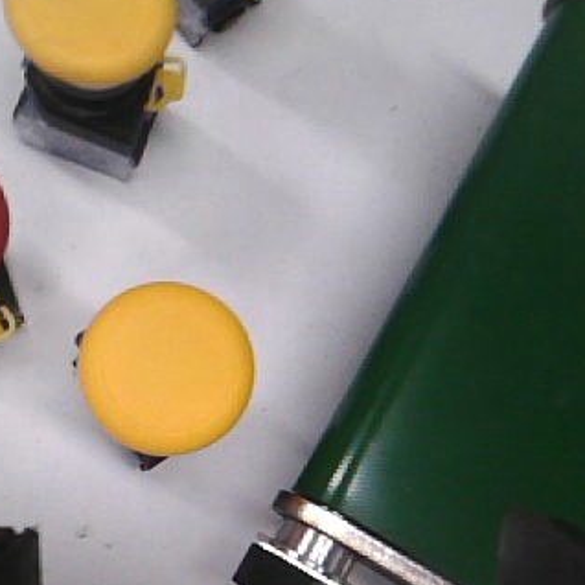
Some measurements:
Question: Before the grasp: does the yellow button seen at 168,363 fit within a 2cm grip aperture? True or false?
Answer: False

Question: From where this photo was taken, how far away is the yellow button seen at 168,363? Tell me briefly.
Answer: About 19.5cm.

